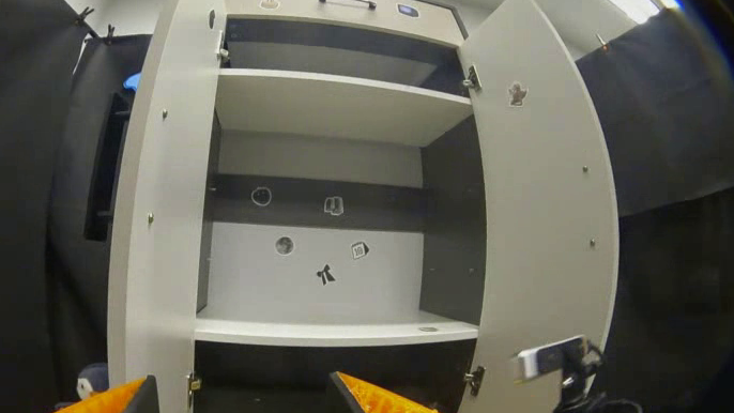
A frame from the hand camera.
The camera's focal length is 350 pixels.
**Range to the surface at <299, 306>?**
70.7 cm.

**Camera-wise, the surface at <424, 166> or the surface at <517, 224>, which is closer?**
The surface at <517, 224>.

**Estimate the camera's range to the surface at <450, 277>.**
67.3 cm.

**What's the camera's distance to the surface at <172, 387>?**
27.4 cm.

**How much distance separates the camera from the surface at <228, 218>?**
68.4 cm.

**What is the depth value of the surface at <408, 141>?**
81.8 cm.

